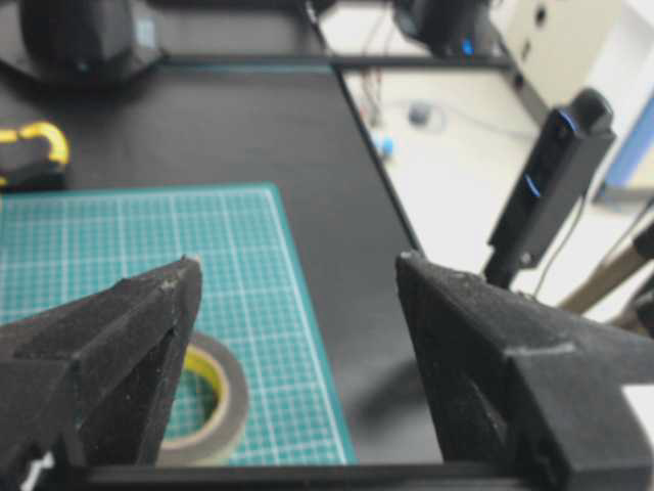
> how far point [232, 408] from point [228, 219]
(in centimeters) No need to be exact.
Best guess: 22 cm.
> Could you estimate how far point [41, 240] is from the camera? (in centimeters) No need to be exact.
Estimated at 58 cm.
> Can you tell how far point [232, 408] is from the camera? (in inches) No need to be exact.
Depth: 19 in.
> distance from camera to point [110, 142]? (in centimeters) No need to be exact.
Roughly 68 cm from the viewpoint.
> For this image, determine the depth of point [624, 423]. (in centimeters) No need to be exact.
Roughly 9 cm.
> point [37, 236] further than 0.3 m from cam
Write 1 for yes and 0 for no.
1
